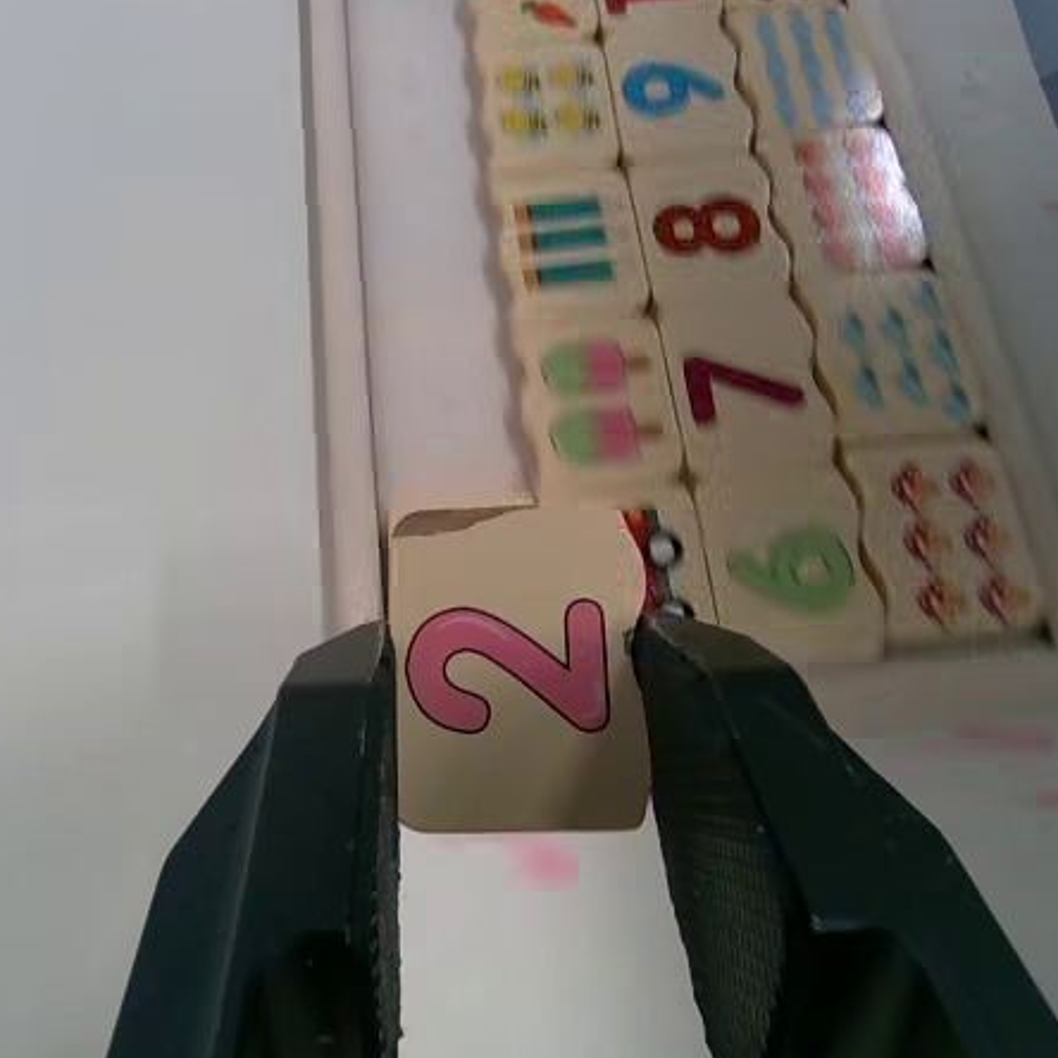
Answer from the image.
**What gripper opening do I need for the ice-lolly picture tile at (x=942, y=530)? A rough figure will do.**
3cm

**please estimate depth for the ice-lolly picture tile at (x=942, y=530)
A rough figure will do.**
16cm

